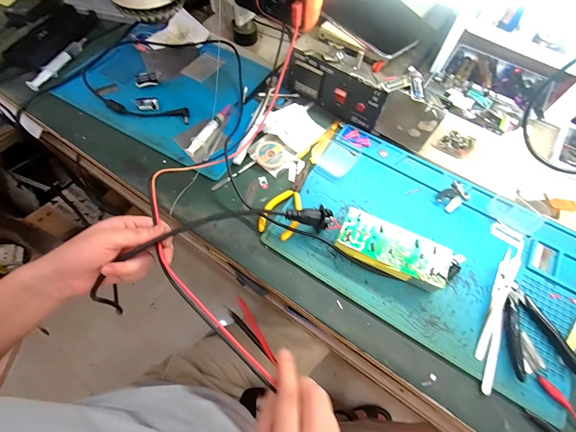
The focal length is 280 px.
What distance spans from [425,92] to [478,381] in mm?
351

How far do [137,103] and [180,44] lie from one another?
18.2 cm

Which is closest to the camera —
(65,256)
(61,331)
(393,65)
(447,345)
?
(65,256)

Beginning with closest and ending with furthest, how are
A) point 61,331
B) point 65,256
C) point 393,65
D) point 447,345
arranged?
point 65,256, point 447,345, point 393,65, point 61,331

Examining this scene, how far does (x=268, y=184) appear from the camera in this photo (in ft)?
1.36

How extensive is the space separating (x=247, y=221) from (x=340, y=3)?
1.326ft

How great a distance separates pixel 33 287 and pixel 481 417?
0.48m

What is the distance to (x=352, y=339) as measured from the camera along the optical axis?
32.5 centimetres

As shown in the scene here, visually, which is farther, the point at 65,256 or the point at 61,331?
the point at 61,331

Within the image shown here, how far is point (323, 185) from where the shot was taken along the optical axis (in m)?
0.42

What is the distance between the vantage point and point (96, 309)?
1.01 m

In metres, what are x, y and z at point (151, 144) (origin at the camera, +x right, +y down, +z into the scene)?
(-0.211, -0.111, 0.437)

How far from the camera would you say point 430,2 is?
44.6 centimetres

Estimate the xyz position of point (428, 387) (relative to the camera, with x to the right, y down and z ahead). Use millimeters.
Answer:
(151, 186, 305)

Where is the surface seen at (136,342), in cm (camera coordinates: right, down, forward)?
(-54.3, 45.5, 101.4)

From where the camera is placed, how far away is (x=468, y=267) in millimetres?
367

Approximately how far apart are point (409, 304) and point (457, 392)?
3.82 inches

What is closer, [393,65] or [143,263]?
[143,263]

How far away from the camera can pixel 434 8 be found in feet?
1.49

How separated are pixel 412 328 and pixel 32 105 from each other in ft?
2.15

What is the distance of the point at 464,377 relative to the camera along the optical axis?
12.16 inches

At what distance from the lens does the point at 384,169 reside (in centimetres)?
42.9

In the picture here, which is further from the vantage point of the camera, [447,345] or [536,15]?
[536,15]
